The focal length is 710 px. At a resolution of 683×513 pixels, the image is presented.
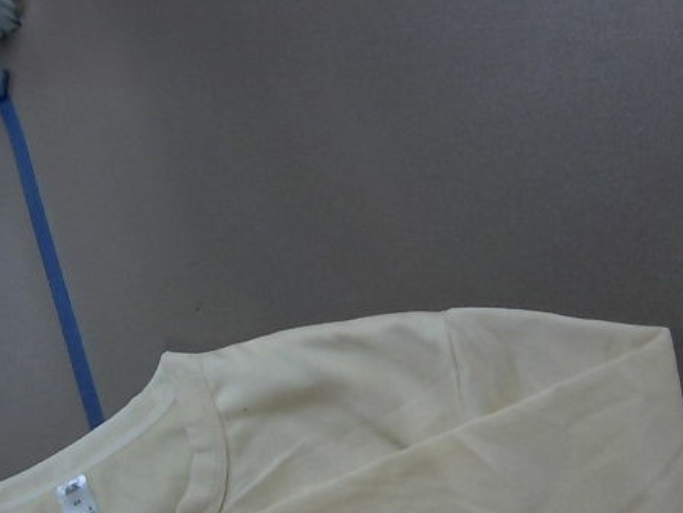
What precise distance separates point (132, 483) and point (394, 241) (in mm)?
168

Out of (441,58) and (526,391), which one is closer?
(526,391)

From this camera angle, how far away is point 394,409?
0.906ft

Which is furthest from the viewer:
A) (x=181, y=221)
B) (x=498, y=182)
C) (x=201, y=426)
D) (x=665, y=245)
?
(x=181, y=221)

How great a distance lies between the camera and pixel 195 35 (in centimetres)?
34.2

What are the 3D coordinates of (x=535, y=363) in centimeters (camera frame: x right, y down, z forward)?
(7.0, 3.9, 26.1)

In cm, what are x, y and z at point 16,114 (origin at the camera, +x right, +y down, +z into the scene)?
(-17.8, -7.8, 38.1)

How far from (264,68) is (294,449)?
6.72 inches

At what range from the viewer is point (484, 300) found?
27.6cm

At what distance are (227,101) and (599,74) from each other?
0.16 meters

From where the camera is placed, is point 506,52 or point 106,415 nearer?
point 506,52

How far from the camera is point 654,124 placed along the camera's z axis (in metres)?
0.26

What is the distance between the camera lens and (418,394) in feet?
0.89

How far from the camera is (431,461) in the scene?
0.27 meters

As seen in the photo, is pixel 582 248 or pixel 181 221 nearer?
pixel 582 248

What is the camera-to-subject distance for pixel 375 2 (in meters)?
0.31

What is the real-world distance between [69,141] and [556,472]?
0.28 m

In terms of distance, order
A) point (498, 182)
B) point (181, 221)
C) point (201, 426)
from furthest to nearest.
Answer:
point (181, 221) → point (201, 426) → point (498, 182)

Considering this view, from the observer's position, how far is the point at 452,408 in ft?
0.87

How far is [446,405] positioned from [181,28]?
0.22 metres

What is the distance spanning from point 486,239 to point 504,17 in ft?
0.29

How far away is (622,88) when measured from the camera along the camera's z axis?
26.7 centimetres

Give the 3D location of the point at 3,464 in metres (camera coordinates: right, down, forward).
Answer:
(-0.178, 0.110, 0.361)
